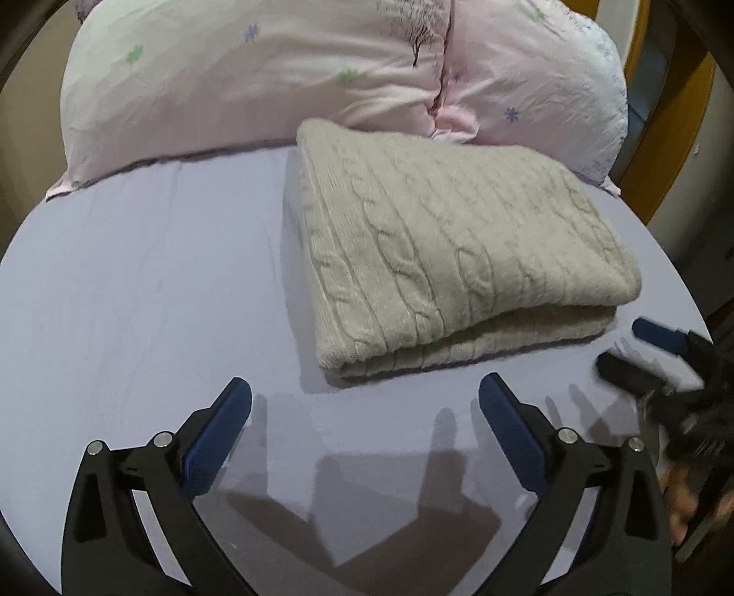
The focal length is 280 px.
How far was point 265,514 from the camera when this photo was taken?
0.09 meters

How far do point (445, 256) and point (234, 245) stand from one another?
0.435ft

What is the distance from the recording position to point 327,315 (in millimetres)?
113

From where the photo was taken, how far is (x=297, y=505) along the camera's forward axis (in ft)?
0.29

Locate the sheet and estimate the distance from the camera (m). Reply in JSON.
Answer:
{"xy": [138, 284], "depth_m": 0.138}

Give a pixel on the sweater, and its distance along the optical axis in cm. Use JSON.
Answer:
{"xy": [454, 243], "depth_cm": 11.8}

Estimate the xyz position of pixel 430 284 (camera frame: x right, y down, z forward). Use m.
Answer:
(0.026, -0.006, 0.117)

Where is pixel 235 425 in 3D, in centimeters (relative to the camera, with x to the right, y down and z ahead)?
(-4.9, 4.7, 8.9)

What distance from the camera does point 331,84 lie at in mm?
232

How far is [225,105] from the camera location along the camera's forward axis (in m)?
0.21

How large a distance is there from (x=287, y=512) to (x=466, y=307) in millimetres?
117

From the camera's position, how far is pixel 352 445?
11.0 cm

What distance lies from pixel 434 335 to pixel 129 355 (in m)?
0.16

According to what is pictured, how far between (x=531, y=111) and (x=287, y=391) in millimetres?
445

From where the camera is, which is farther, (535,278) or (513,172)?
(513,172)

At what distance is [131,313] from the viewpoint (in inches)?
4.97

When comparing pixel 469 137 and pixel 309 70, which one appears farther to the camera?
pixel 469 137

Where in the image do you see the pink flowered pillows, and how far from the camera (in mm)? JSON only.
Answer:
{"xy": [257, 78], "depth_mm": 202}

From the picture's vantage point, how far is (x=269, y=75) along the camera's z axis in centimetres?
20.4

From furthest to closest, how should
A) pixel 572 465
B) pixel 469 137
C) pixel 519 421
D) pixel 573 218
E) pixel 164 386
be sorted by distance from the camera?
1. pixel 469 137
2. pixel 573 218
3. pixel 164 386
4. pixel 519 421
5. pixel 572 465
